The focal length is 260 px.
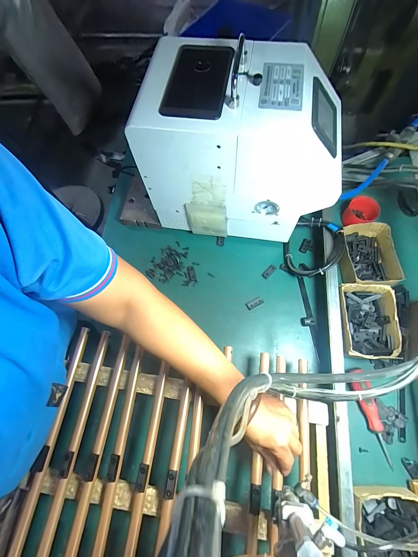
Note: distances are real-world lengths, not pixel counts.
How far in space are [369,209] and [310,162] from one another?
0.274 m

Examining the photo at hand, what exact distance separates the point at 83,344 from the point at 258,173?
0.444 metres

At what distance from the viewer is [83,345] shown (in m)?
0.483

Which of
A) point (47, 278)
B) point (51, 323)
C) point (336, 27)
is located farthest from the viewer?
point (336, 27)

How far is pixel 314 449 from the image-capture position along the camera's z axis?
16.78 inches

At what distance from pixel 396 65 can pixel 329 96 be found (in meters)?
0.612

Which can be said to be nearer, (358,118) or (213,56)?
(213,56)

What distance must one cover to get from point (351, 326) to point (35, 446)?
56.7 centimetres

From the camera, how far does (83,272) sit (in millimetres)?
250

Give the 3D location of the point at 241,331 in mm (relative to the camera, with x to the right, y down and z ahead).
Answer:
(69, 111, 540)

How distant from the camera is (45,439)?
404 mm

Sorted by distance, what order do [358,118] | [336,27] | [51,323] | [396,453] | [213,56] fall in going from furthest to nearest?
[358,118] → [336,27] → [396,453] → [213,56] → [51,323]

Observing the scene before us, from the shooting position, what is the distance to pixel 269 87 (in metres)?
0.389

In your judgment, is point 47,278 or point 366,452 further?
point 366,452

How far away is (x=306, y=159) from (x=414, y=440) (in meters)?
0.523

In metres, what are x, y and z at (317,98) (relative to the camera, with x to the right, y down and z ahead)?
(0.179, -0.296, 0.423)

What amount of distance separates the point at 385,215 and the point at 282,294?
13.75 inches

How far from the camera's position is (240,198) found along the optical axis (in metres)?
0.482

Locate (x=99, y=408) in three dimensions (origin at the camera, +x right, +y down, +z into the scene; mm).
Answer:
(-213, 252, 499)

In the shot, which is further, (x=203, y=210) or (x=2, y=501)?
(x=203, y=210)

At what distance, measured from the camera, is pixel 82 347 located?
48.0 cm

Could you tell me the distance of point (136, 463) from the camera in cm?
46.7

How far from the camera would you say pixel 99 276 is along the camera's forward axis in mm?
272
